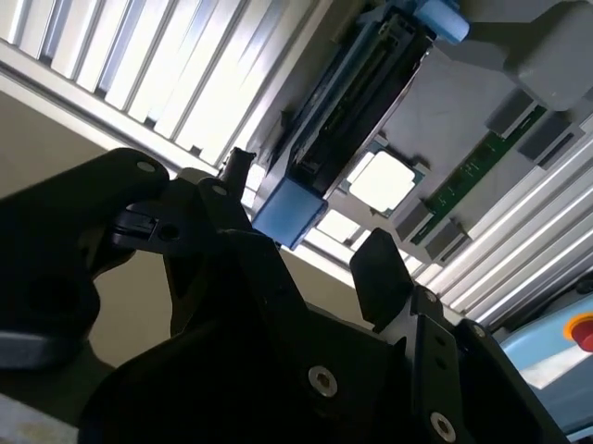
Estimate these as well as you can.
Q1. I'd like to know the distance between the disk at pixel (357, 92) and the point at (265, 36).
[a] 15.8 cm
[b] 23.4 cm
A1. [a]

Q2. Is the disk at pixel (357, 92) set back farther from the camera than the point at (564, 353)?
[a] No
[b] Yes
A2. [a]

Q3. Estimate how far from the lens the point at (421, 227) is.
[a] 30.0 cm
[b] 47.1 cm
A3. [a]

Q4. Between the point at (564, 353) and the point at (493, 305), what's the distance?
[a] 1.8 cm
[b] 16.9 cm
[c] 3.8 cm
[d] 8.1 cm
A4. [d]

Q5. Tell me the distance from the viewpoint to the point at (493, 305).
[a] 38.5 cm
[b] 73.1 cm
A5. [a]

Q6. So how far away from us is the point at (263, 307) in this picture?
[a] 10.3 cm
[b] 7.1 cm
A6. [b]

